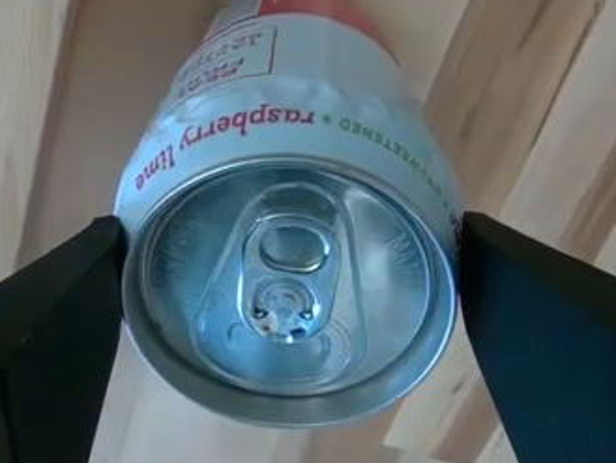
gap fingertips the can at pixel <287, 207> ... 0.015 m
